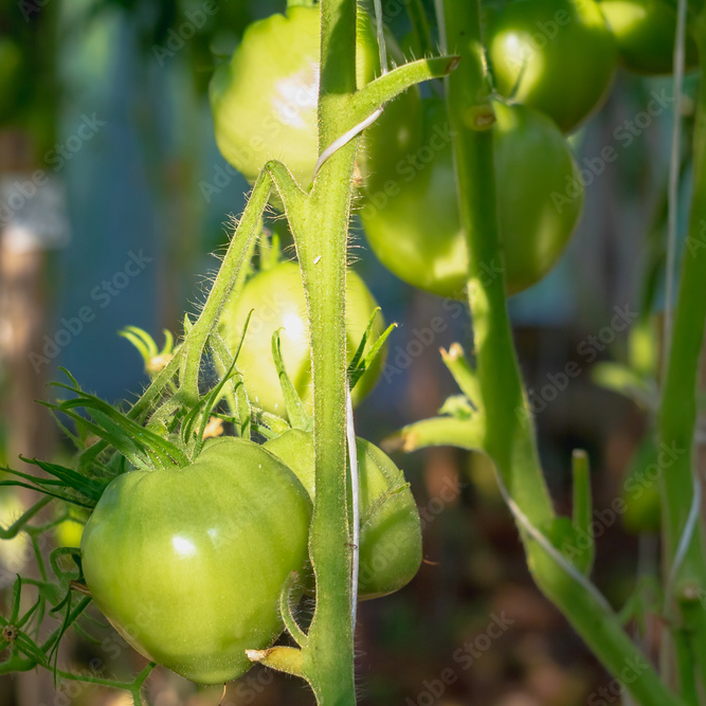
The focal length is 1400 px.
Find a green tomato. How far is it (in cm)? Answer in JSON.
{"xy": [198, 557], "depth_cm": 40.5}
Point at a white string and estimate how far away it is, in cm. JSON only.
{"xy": [355, 502], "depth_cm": 41.1}
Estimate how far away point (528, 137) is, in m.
0.522
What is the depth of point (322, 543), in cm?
40.4
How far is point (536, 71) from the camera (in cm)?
55.2
